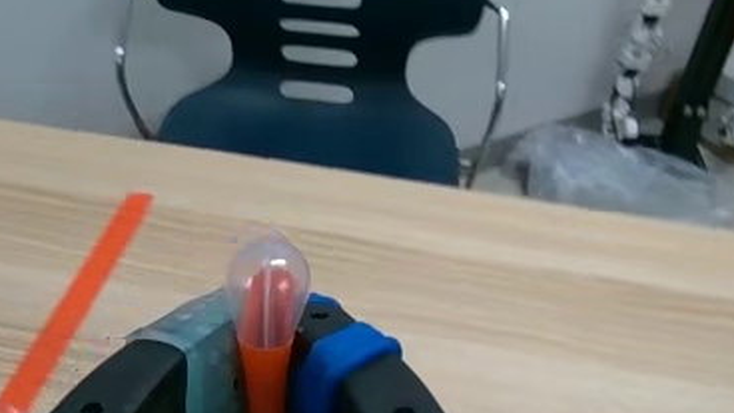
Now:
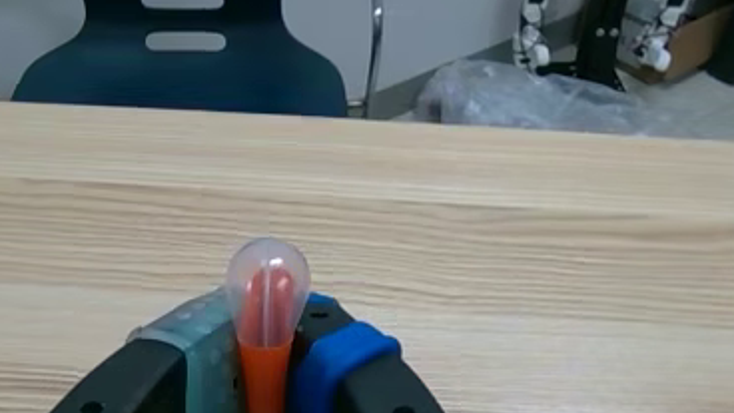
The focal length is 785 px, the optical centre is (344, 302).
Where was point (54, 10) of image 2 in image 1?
[204, 55]
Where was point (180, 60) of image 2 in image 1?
[310, 108]
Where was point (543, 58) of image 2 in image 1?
[631, 131]
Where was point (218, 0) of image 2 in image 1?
[352, 59]
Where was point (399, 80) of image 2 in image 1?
[492, 138]
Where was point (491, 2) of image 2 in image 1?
[585, 72]
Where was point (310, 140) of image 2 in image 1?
[475, 210]
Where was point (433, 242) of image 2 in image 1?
[578, 306]
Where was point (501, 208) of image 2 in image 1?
[633, 284]
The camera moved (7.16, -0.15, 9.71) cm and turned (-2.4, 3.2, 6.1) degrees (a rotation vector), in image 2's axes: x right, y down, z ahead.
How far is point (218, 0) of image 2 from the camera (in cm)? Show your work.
Same point in image 1: (352, 59)
Lens distortion: small
With the camera's turn undone = (352, 59) rotated by (2.4, -3.2, -6.1) degrees = (280, 25)
Parallax in x = 280 − 218 = 62 px
Pixels from centre = 280 − 344 = -64 px
Depth = (focal length × move right − pixels from centre × move ahead) ÷ parallax = (785 × 7.16 − (-64) × 9.71) ÷ 62 = (5620.6 − (-621.44)) ÷ 62 = 6242.04 ÷ 62 = 100.7 cm
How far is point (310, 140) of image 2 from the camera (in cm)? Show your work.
Same point in image 1: (475, 210)
Lens distortion: small
With the camera's turn undone = (475, 210) rotated by (2.4, -3.2, -6.1) degrees = (419, 166)
Parallax in x = 419 − 310 = 109 px
Pixels from centre = 419 − 344 = 75 px
Depth = (focal length × move right − pixels from centre × move ahead) ÷ parallax = (785 × 7.16 − 75 × 9.71) ÷ 109 = (5620.6 − 728.25) ÷ 109 = 4892.35 ÷ 109 = 44.9 cm
